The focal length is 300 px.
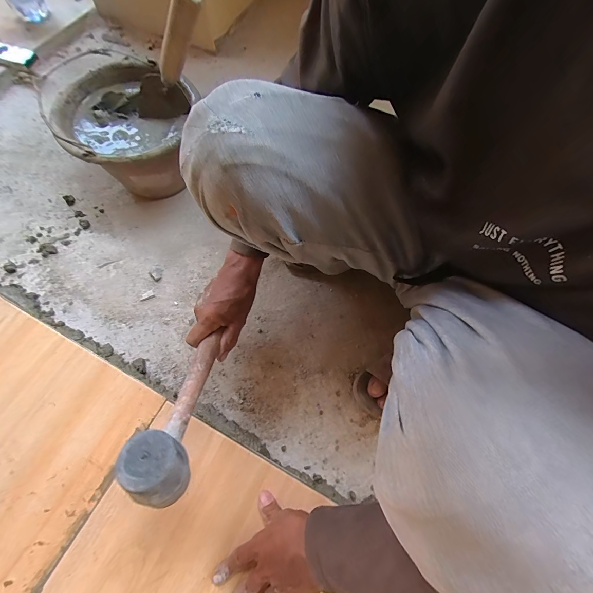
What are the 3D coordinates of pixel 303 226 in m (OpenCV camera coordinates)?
(0.006, -0.056, 0.239)

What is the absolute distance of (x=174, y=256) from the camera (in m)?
0.603

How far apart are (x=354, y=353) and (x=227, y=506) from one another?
308mm

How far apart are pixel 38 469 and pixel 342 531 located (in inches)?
17.59

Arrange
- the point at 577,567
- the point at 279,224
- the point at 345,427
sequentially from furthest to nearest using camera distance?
the point at 345,427 → the point at 279,224 → the point at 577,567

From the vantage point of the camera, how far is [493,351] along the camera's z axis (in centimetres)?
18.8

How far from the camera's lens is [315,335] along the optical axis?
553mm

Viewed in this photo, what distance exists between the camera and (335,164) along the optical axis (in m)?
0.227

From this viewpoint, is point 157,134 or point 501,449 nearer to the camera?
point 501,449

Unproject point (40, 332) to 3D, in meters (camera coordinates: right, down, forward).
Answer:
(-0.436, 0.061, 0.506)

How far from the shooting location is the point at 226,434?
462mm

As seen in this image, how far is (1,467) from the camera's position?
431 millimetres

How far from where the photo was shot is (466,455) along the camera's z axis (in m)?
0.136

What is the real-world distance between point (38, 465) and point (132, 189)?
1.651ft

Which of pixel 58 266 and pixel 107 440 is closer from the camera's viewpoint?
pixel 107 440

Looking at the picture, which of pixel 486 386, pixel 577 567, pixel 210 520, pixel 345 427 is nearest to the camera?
pixel 577 567

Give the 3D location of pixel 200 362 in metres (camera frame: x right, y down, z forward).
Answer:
(-0.125, 0.086, 0.386)

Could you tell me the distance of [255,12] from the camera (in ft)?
2.784

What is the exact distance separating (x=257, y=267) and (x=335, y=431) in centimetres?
30.2

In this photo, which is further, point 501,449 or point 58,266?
point 58,266

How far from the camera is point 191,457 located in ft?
1.460

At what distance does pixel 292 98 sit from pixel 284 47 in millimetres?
1002

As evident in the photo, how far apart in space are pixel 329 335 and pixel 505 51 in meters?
0.450
